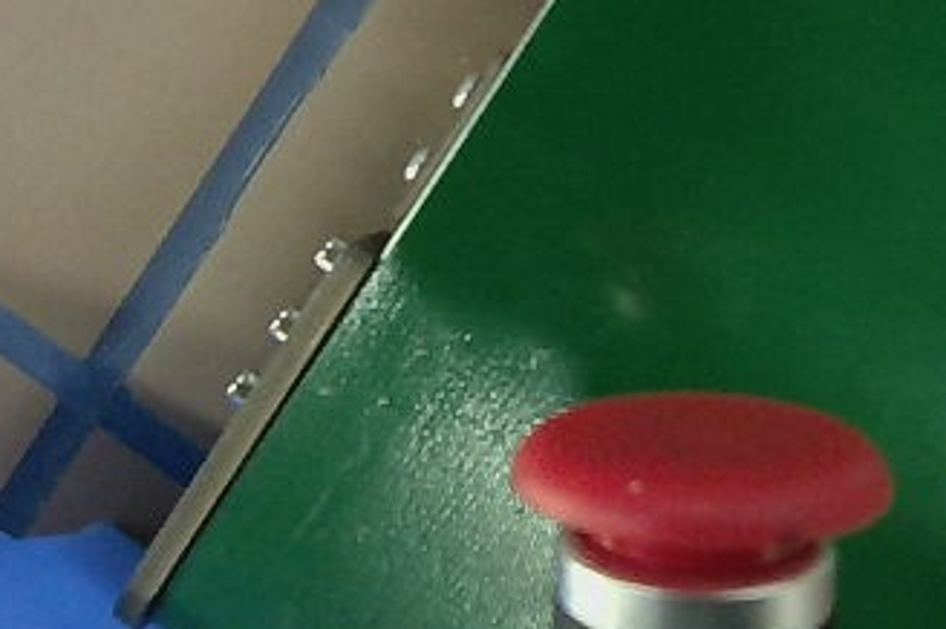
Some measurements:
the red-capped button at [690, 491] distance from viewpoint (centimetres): 13.9
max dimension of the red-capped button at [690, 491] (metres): 0.042
